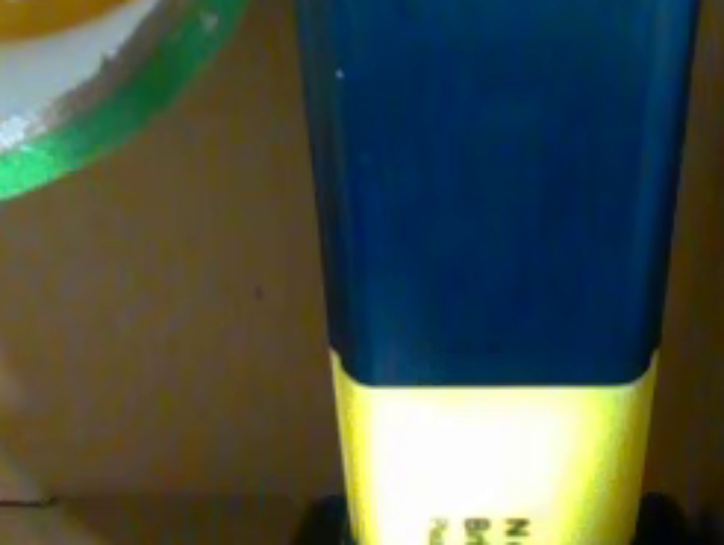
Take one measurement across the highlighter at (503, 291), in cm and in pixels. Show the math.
Actual size ≈ 2.4 cm
Opposite edges: (328, 291), (663, 291)
Size in pixels = 663 - 328 = 335 px
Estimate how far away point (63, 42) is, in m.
0.112
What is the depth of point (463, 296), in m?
0.068
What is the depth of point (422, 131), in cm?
6.2
